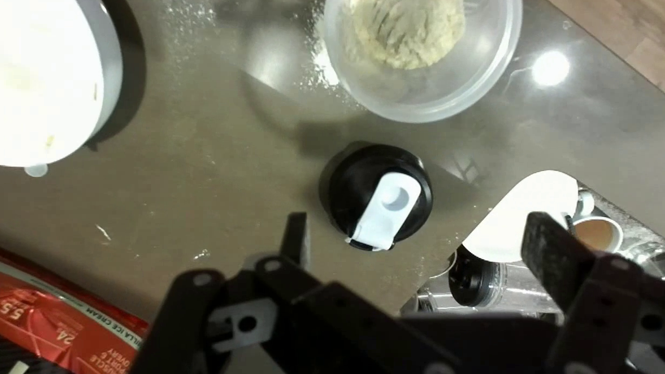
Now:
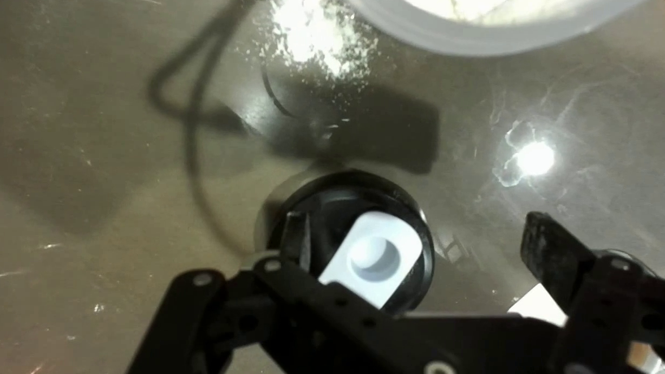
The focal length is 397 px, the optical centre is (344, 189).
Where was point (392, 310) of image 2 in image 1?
[408, 228]
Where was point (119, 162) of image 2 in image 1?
[231, 159]
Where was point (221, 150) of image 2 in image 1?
[291, 144]
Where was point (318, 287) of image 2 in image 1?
on the gripper
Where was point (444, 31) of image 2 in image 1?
[406, 116]
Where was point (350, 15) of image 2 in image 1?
[361, 53]
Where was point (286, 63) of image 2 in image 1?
[325, 86]
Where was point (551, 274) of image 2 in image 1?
on the gripper
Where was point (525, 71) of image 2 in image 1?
hidden
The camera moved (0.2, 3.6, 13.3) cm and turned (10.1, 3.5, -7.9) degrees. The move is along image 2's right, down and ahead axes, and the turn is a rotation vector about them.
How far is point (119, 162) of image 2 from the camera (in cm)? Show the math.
Match in image 1: (231, 159)
Lens distortion: small
Corrected for the turn = (231, 159) rotated by (-10.1, -3.5, 7.9) degrees = (205, 212)
Parallax in x = 205 - 119 = 86 px
Pixels from centre = 205 - 344 = -139 px
Depth = (focal length × move right - pixels from centre × move ahead) / parallax = (397 × 0.2 - (-139) × 13.3) / 86 = (79.4 - (-1848.7)) / 86 = 1928.1 / 86 = 22.4 cm
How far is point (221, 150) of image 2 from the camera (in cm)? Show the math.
Match in image 1: (291, 144)
Lens distortion: small
Corrected for the turn = (291, 144) rotated by (-10.1, -3.5, 7.9) degrees = (268, 205)
Parallax in y = 205 - 150 = 55 px
Pixels from centre = 205 - 189 = 16 px
Depth = (focal length × move down - pixels from centre × move ahead) / parallax = (397 × 3.6 - 16 × 13.3) / 55 = (1429.2 - 212.8) / 55 = 1216.4 / 55 = 22.1 cm
